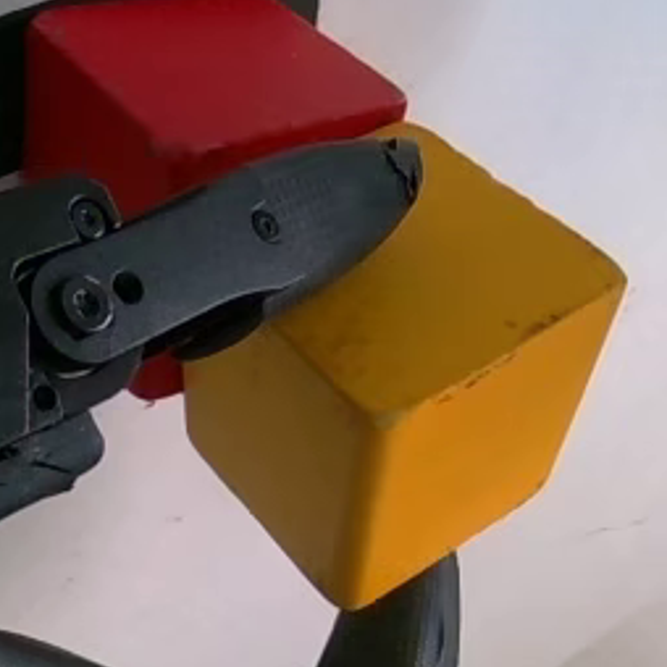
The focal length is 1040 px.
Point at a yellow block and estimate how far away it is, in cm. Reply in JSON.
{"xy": [395, 413], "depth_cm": 12.3}
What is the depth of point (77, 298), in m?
0.095
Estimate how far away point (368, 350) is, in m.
0.128
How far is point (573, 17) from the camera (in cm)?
25.2
